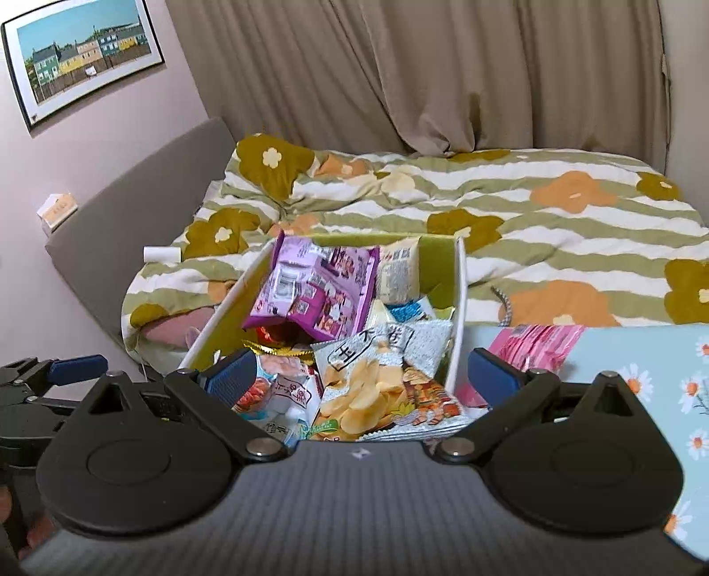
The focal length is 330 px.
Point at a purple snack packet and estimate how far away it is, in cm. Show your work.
Location: (321, 289)
Edge pixels: (304, 330), (319, 246)
Apparent span = √((319 − 304)² + (330 − 246)²) = 85 px
Physical span ≈ 7.8 cm
Distance from the camera = focal length × physical span / apparent span = 330 × 7.8 / 85 = 30.3 cm
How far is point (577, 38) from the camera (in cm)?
79.5
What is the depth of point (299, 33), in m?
1.112
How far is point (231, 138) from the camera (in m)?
1.519
